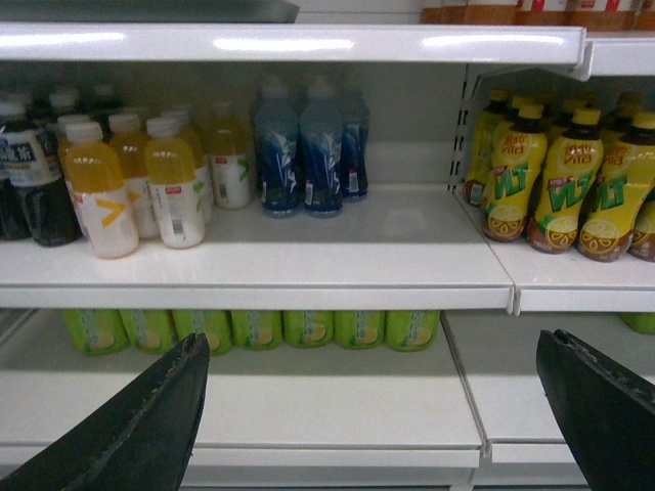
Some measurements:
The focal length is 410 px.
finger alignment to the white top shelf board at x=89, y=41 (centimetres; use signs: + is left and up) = [25.2, 5.1]
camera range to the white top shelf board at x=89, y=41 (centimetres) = 39.0
